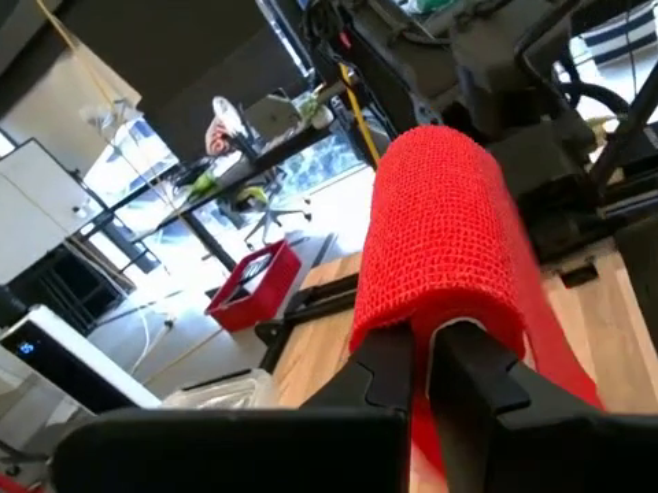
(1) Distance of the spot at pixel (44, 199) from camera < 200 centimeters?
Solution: No
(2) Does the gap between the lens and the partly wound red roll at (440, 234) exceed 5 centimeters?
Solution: Yes
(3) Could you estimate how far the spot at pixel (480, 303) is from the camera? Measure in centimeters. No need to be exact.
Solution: 9 centimeters
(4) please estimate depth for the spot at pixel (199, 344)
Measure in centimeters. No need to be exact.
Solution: 291 centimeters
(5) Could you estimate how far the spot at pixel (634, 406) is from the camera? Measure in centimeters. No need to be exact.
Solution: 36 centimeters
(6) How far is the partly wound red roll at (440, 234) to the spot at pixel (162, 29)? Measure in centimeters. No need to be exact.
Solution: 373 centimeters
